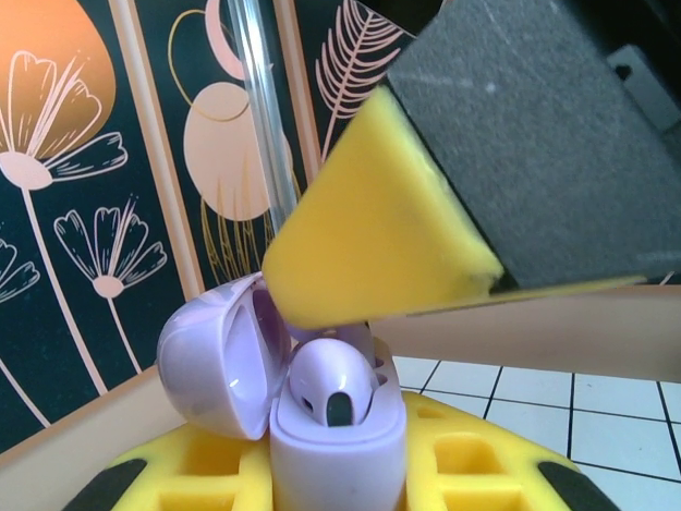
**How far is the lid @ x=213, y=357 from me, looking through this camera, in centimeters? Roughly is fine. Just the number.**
7

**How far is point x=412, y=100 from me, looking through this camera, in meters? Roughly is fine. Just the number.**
0.06

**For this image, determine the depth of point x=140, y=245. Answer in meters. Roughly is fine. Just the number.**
0.62

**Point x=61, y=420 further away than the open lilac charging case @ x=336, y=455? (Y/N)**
Y

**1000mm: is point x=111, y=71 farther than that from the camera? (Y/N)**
N

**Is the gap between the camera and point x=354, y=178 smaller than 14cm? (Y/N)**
Y

